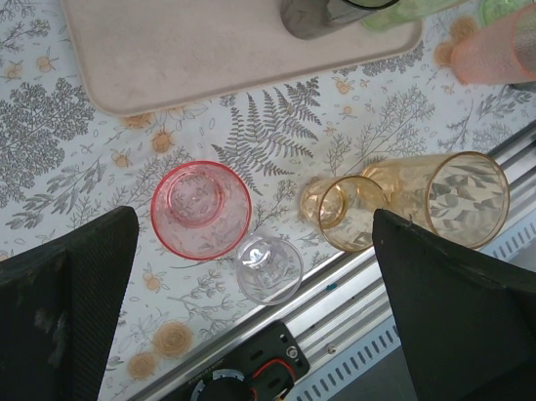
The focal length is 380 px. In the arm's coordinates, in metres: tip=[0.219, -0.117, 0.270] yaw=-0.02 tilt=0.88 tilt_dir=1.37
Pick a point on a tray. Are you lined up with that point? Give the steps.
Tray: pixel (172, 13)
Going straight down, the gripper lands at: (202, 182)
Error right in the picture ≈ -0.032 m
Error up in the picture ≈ 0.174 m
Picture right, in the arm's axes = (cos(yaw), sin(yaw)) = (cos(-0.02), sin(-0.02)) = (1.000, -0.020)
Picture up, in the arm's axes = (-sin(yaw), cos(yaw)) = (0.020, 1.000)
Move = error right * picture right + error up * picture up = -0.032 * (1.000, -0.020) + 0.174 * (0.020, 1.000) = (-0.029, 0.175) m
New position = tip + move = (0.219, -0.117) + (-0.029, 0.175) = (0.190, 0.058) m
Distance to move = sqrt((-0.029)^2 + 0.175^2) = 0.177 m
Lined up (within 0.02 m)? 0.177 >= 0.02, so no
